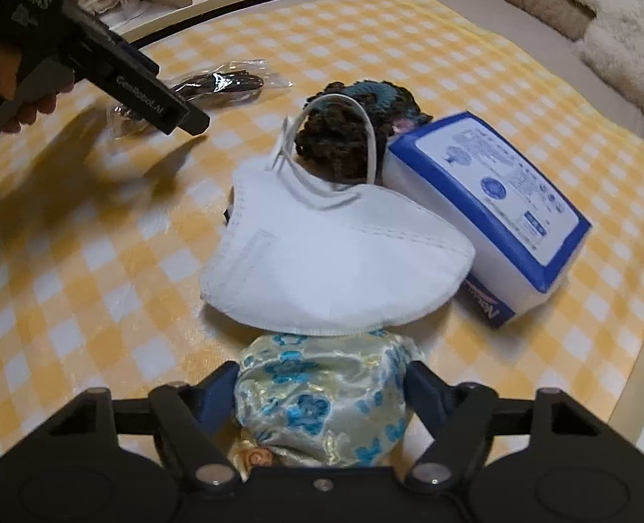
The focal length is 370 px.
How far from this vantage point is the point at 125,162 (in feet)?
0.788

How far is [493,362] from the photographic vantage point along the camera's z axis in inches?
7.32

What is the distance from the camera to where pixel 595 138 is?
325 millimetres

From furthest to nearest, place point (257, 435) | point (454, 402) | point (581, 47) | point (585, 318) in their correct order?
point (581, 47)
point (585, 318)
point (257, 435)
point (454, 402)

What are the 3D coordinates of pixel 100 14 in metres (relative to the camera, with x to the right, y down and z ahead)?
(-0.298, -0.336, 0.345)

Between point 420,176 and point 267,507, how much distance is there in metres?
0.178

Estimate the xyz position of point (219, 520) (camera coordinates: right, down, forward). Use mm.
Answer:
(-15, 38, 43)

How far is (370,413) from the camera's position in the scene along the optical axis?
0.115 metres

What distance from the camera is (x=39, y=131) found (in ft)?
0.854

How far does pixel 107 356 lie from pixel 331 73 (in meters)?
0.305

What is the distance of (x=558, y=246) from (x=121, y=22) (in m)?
0.545

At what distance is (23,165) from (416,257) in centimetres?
32.3

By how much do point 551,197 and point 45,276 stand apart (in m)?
0.317

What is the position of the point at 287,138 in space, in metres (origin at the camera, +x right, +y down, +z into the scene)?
(-0.022, -0.080, 0.231)

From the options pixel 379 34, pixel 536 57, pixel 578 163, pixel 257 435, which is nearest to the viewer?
pixel 257 435

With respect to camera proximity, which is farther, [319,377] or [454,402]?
[319,377]

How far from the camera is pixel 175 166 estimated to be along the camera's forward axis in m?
0.241

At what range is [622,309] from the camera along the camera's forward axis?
0.206 meters

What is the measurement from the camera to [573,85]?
404mm

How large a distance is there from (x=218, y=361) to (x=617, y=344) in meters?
0.256

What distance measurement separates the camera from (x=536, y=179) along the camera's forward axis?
19.5cm

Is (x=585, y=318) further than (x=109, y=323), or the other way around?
(x=585, y=318)

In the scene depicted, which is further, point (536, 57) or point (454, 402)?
point (536, 57)
